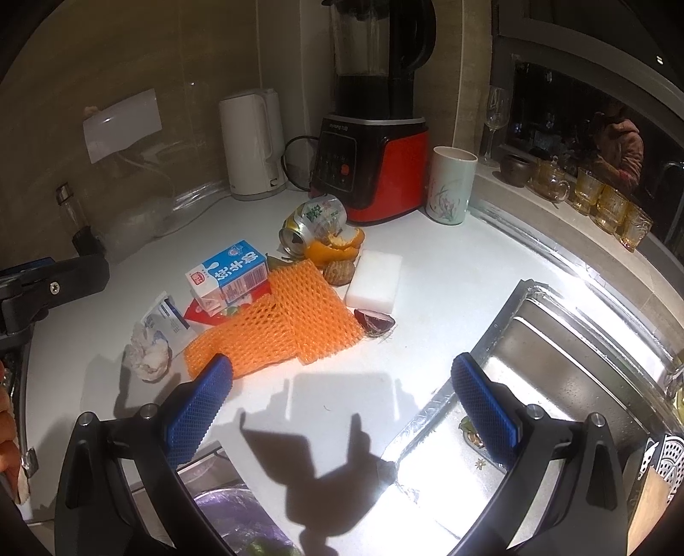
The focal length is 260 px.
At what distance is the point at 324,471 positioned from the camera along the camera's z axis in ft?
0.640

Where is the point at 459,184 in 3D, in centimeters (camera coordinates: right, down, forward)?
(21.4, -17.3, 41.6)

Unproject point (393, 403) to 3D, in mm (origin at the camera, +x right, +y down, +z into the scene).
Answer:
(53, 125, 244)

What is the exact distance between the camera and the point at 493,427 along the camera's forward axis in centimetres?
6.7

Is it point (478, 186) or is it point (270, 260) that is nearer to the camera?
point (270, 260)

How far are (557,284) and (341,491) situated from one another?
0.464 metres

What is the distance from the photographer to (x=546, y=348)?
301mm

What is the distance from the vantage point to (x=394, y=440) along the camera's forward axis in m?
0.216

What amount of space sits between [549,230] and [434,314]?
12.60 inches

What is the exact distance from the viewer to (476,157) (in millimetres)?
404

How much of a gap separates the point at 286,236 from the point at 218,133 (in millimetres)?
421

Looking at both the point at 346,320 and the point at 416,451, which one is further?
the point at 346,320

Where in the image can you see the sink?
(569, 385)

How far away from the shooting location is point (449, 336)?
0.300 m

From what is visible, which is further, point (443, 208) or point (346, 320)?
point (443, 208)

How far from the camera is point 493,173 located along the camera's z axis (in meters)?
0.470

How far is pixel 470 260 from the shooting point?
40.3cm

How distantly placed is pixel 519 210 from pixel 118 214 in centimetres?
84.9
